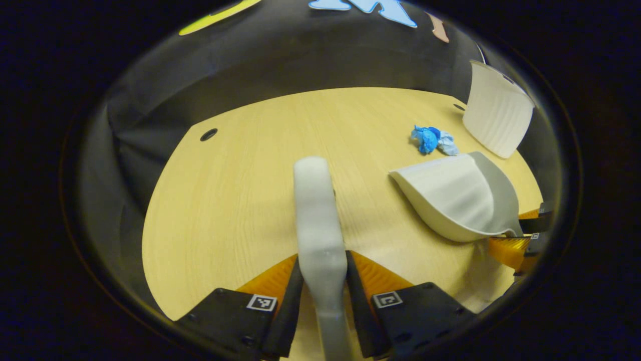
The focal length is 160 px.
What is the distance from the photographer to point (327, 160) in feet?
0.769

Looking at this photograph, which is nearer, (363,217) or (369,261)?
(369,261)

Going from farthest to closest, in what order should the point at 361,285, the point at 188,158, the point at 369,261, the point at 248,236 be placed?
the point at 188,158
the point at 248,236
the point at 369,261
the point at 361,285

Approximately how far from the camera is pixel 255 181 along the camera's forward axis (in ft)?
0.711

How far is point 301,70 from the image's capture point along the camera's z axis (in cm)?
35.1

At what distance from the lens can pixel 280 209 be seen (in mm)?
188

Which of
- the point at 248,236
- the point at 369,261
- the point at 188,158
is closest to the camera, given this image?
the point at 369,261

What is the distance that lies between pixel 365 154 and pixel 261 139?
0.628 feet

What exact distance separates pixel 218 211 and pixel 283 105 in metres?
0.327

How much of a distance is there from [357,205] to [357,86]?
0.478m

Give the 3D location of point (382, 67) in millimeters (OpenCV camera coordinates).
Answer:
(213, -447, 377)

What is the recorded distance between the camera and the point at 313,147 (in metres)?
0.254

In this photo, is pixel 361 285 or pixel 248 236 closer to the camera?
pixel 361 285

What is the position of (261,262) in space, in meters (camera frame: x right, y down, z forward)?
(-0.063, 0.098, 0.146)

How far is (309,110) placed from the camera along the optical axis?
0.336m

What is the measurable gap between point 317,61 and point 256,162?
38.3cm

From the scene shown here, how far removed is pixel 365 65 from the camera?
0.370 metres

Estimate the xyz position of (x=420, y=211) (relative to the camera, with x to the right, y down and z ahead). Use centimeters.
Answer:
(12.0, 3.9, 16.2)

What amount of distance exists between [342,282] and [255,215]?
135mm

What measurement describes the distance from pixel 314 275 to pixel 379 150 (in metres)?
0.222

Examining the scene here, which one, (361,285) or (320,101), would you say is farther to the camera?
(320,101)

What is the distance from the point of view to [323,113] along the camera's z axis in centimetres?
32.4

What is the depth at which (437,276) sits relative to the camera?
11.7cm
